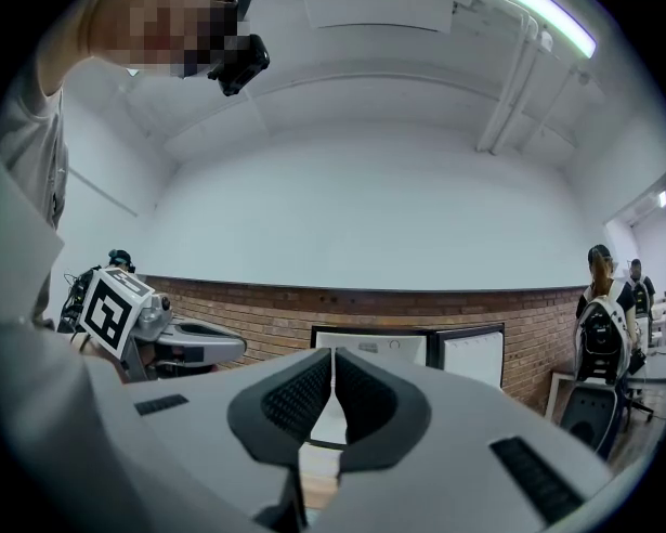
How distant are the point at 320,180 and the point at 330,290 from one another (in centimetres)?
79.5

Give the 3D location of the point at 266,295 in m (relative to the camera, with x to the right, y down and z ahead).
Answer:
(-0.444, 0.192, 1.043)

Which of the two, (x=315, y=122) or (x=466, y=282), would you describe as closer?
(x=466, y=282)

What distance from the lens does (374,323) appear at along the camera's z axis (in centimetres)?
90.6

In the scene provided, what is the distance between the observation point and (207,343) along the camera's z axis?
0.141 meters

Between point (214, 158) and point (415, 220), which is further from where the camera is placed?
point (214, 158)

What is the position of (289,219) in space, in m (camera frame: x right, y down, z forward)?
(-0.287, -0.314, 1.045)

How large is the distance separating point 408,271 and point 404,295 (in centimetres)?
16.9

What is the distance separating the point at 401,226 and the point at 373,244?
21.0cm

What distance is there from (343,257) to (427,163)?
1.023 meters

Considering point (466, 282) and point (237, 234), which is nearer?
point (466, 282)

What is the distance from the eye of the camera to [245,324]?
3.290ft

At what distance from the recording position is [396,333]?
0.502 m

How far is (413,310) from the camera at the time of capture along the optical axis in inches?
35.15

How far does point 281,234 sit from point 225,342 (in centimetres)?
93.5

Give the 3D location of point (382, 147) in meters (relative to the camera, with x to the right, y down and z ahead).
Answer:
(0.411, -0.980, 1.153)

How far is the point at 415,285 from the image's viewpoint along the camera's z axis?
814 mm

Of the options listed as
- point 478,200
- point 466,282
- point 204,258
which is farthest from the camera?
point 204,258

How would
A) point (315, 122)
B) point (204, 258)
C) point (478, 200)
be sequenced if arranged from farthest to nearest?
1. point (315, 122)
2. point (204, 258)
3. point (478, 200)

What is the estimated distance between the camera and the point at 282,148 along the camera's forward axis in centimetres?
131.7

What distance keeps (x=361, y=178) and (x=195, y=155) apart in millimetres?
2302

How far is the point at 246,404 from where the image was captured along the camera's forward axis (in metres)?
0.041

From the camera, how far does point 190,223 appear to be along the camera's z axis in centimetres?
122.8
